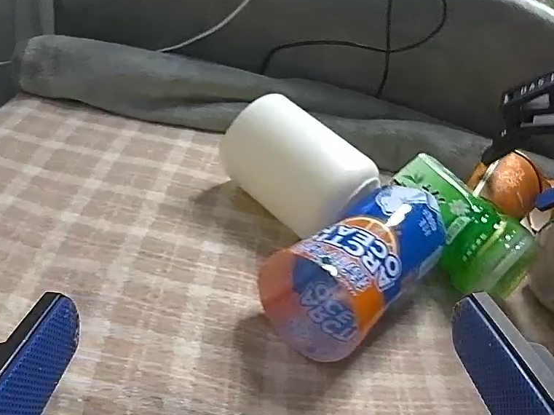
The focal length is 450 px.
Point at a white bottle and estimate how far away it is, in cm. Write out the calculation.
Position in the image: (276, 150)
Opposite edges: (262, 205), (327, 127)
Span in the image = sqrt((327 - 262)**2 + (205 - 127)**2) = 102 px
True span ~ 6.8 cm
Depth = focal length * true span / span in the image = 450 * 6.8 / 102 = 30.0 cm
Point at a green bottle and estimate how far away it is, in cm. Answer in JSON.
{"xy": [491, 252], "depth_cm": 26.1}
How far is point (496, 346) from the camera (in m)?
0.082
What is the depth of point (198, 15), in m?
0.397
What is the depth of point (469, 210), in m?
0.286
